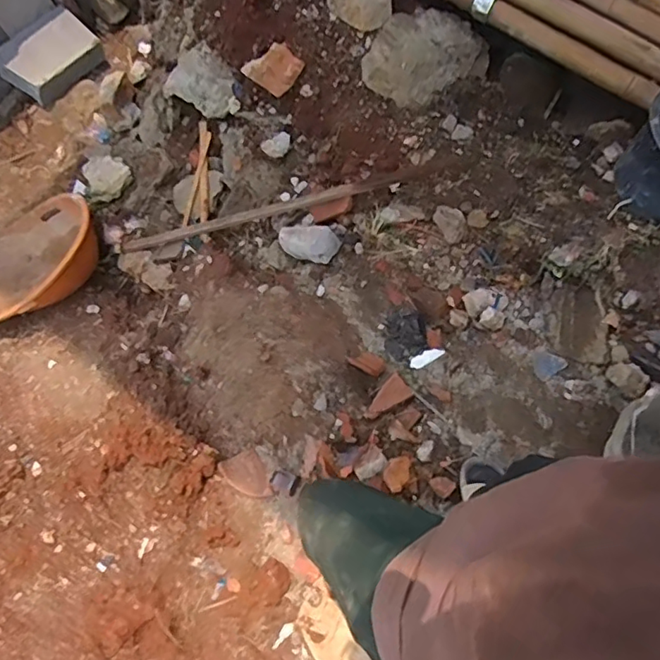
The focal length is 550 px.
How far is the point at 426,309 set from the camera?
1337mm

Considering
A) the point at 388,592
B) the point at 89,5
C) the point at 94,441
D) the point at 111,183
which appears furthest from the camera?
the point at 89,5

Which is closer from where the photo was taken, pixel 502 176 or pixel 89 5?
pixel 502 176

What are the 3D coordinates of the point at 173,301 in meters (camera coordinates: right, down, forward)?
(-0.428, -0.078, 1.511)

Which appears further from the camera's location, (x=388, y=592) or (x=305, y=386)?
(x=305, y=386)

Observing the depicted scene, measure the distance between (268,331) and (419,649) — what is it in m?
0.985

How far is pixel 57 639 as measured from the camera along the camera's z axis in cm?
110.8

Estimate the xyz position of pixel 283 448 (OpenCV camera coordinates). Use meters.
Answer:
(-0.108, 0.273, 1.270)

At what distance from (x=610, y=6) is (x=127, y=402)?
4.840 feet

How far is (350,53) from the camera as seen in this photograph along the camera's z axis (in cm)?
147.5

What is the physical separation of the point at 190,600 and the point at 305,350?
60.1cm

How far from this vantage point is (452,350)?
1.338 metres

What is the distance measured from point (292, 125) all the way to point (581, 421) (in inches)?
43.26

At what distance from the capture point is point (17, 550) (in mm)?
1142

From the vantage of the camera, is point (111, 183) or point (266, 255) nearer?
point (266, 255)

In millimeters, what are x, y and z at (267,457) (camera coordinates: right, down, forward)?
(-144, 293, 1269)

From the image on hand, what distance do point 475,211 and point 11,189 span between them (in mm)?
1551

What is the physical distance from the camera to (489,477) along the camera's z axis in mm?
1183

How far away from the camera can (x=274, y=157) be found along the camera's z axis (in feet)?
5.241

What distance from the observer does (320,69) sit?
150.9 centimetres

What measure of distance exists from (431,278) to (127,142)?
1.168m

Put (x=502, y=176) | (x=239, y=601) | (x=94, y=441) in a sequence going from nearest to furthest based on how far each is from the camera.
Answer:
(x=239, y=601)
(x=94, y=441)
(x=502, y=176)

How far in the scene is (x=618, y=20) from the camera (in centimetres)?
130.2
